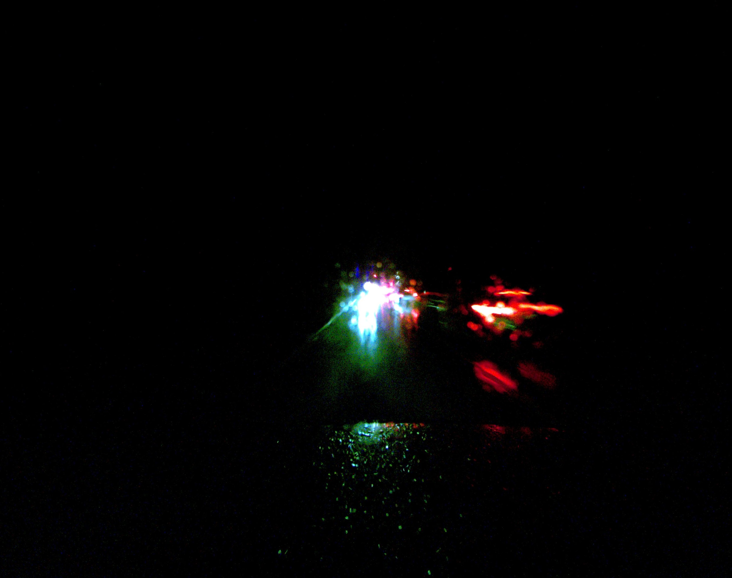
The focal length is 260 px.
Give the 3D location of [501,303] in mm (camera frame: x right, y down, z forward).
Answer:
(3157, 278, 6042)

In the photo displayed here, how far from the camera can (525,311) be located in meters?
5.89

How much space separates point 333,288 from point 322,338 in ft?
97.0

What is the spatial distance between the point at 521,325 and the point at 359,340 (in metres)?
4.37

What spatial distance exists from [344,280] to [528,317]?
51.0 meters

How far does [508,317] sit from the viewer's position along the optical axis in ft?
19.9

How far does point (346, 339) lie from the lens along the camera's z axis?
8.40 meters

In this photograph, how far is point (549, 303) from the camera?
577cm

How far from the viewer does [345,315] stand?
16.1m

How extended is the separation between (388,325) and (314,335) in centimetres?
328

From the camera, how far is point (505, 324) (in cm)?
586

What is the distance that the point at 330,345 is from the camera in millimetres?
7579

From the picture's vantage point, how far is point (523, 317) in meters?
5.76

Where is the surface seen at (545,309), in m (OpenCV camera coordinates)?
(4.00, 0.40, 5.79)

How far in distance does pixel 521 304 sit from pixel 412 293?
1663 cm

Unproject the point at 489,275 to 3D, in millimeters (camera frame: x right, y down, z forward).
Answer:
(25760, -3361, 54115)

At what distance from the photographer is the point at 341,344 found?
786 cm
